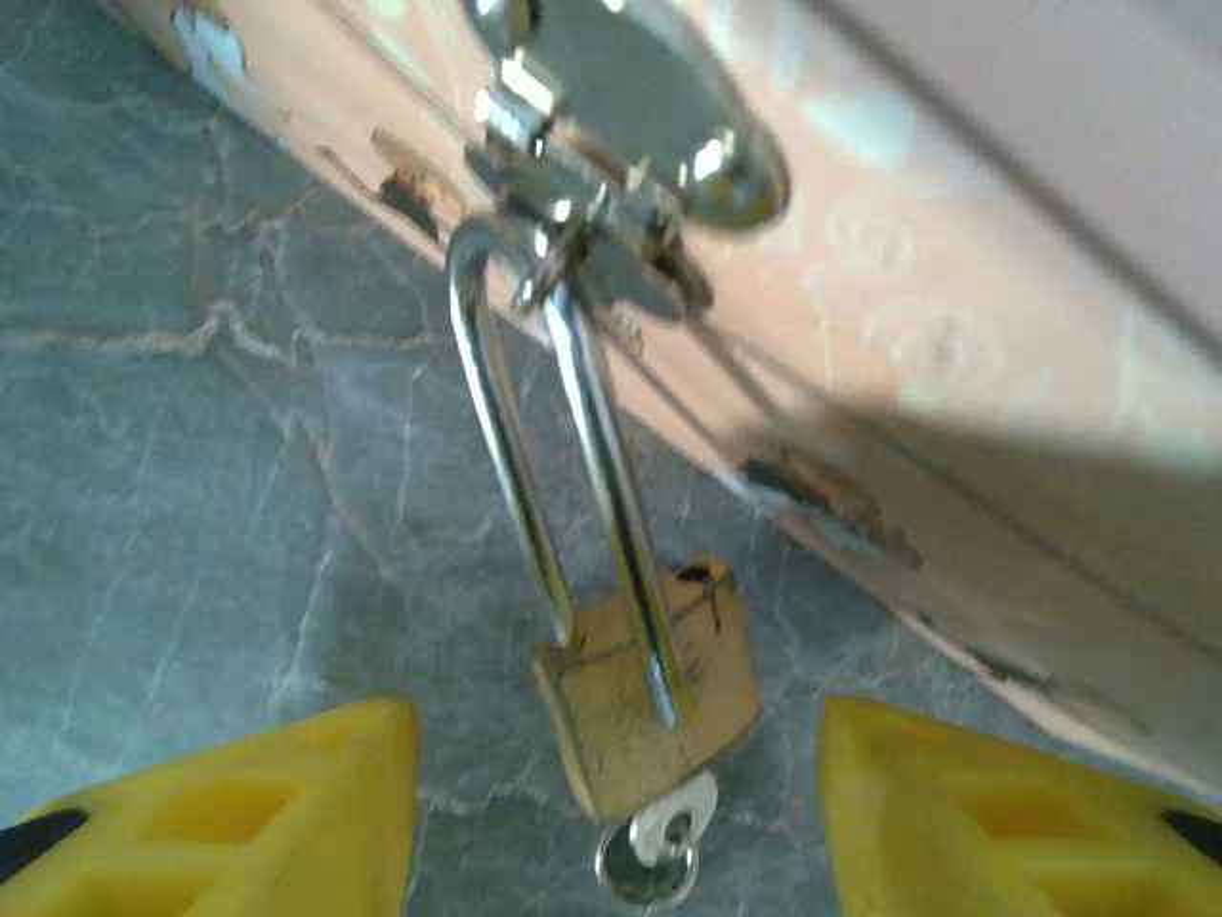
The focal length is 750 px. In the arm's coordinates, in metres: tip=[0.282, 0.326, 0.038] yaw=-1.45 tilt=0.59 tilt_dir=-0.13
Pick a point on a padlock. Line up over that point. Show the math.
Padlock: pixel (640, 698)
Where the gripper would land: (615, 723)
Offset right in the image ≈ 0.003 m
Offset up in the image ≈ 0.004 m
Image right, in the arm's axes = (cos(yaw), sin(yaw)) = (cos(-1.45), sin(-1.45)) = (0.121, -0.993)
Image up, in the arm's axes = (-sin(yaw), cos(yaw)) = (0.993, 0.121)
Move = offset right × image right + offset up × image up = 0.003 × (0.121, -0.993) + 0.004 × (0.993, 0.121) = (0.004, -0.002) m
New position = tip + move = (0.282, 0.326) + (0.004, -0.002) = (0.286, 0.324) m
Distance to move = √(0.004² + (-0.002)²) = 0.004 m
Already lined up (within 0.02 m)? 0.004 < 0.02, so yes
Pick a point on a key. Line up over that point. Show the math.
Key: pixel (653, 826)
Where the gripper would land: (615, 723)
Offset right in the image ≈ 0.007 m
Offset up in the image ≈ -0.018 m
Image right, in the arm's axes = (cos(yaw), sin(yaw)) = (cos(-1.45), sin(-1.45)) = (0.121, -0.993)
Image up, in the arm's axes = (-sin(yaw), cos(yaw)) = (0.993, 0.121)
Move = offset right × image right + offset up × image up = 0.007 × (0.121, -0.993) + (-0.018) × (0.993, 0.121) = (-0.017, -0.009) m
New position = tip + move = (0.282, 0.326) + (-0.017, -0.009) = (0.265, 0.317) m
Distance to move = √((-0.017)² + (-0.009)²) = 0.019 m
Already lined up (within 0.02 m)? 0.019 < 0.02, so yes
